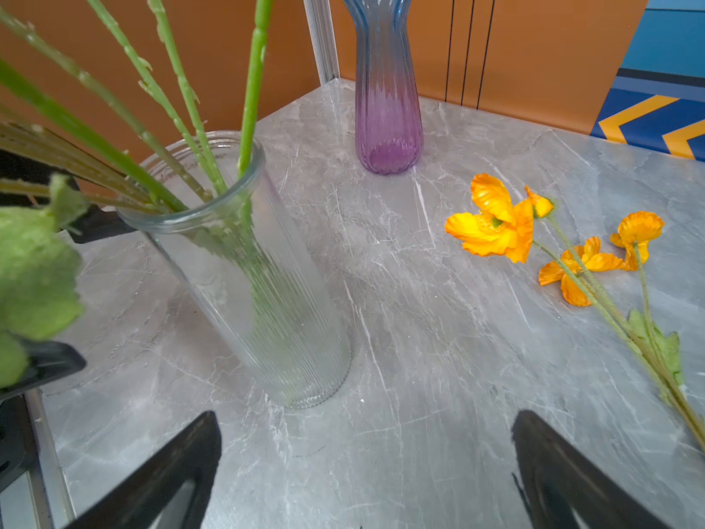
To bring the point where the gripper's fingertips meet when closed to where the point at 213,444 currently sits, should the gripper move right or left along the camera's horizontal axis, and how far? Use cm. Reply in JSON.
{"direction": "left", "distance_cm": 4.6}

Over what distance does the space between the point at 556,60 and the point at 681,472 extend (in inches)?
20.29

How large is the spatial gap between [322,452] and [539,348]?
20.5 centimetres

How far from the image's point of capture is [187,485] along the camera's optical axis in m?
0.083

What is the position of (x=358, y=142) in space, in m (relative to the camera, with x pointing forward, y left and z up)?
(0.447, -0.009, 0.175)

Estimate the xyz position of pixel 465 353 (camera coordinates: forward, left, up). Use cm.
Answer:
(27.0, -10.4, -7.6)

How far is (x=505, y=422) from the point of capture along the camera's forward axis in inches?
9.14

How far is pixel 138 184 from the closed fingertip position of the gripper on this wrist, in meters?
0.120

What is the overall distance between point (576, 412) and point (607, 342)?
7.3 cm

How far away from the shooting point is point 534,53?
464 mm

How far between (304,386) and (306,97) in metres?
0.647

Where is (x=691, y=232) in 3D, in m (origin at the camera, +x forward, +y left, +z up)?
(0.310, -0.376, 0.034)

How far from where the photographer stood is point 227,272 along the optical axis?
14.9 centimetres

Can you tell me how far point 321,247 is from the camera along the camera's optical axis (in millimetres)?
382

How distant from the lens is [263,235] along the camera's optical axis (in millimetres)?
152

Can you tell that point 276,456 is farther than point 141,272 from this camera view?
No

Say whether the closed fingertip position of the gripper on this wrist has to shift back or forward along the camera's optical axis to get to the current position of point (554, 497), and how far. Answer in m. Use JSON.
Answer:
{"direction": "back", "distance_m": 0.018}

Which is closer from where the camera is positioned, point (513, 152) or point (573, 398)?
point (573, 398)

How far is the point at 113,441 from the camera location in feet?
0.901

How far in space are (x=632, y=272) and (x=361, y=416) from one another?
0.305 metres

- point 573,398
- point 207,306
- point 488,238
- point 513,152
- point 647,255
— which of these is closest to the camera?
point 207,306

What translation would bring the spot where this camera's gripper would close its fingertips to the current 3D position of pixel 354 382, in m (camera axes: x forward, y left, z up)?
(0.176, 0.002, -0.052)

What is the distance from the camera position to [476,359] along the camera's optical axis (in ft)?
0.868

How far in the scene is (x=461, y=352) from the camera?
0.271m

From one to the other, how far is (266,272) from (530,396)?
229 mm

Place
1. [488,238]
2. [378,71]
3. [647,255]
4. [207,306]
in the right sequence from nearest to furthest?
[207,306] → [488,238] → [647,255] → [378,71]

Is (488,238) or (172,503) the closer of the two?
(172,503)
